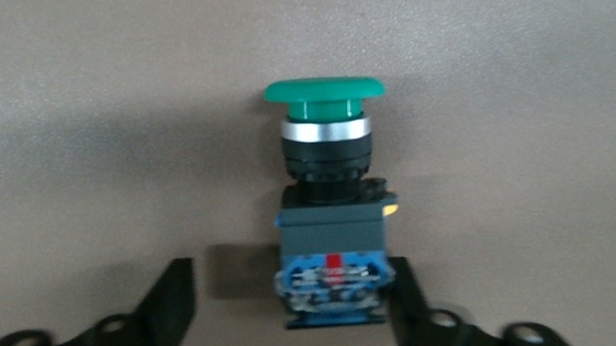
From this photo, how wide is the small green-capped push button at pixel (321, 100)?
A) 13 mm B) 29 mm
A) 13 mm
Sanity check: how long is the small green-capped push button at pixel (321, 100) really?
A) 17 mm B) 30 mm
B) 30 mm
